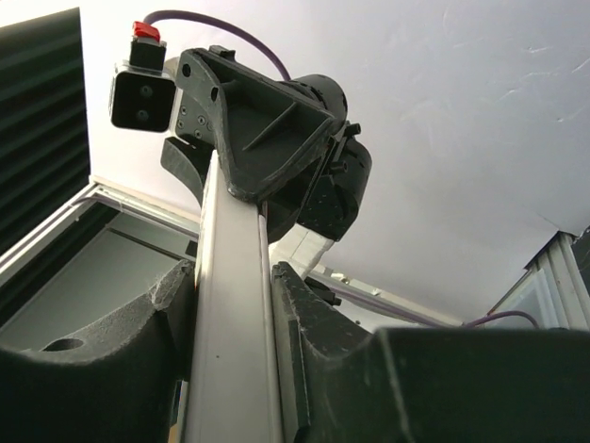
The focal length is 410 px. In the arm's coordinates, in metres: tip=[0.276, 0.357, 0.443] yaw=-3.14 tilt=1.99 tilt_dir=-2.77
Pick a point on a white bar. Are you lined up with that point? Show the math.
White bar: pixel (235, 301)
Going straight down, the gripper lands at: (231, 269)
Error right in the image ~ -0.012 m
Error up in the image ~ -0.014 m
Image right, in the arm's axes = (cos(yaw), sin(yaw)) = (cos(-3.14), sin(-3.14)) = (-1.000, -0.002)
Image up, in the arm's axes = (-sin(yaw), cos(yaw)) = (0.002, -1.000)
Move = error right * image right + error up * image up = -0.012 * (-1.000, -0.002) + (-0.014) * (0.002, -1.000) = (0.012, 0.014) m
Target = tip + move = (0.276, 0.357) + (0.012, 0.014) = (0.288, 0.371) m
Length of the move = sqrt(0.012**2 + 0.014**2) = 0.018 m
Lined up (within 0.02 m)? 0.018 < 0.02, so yes
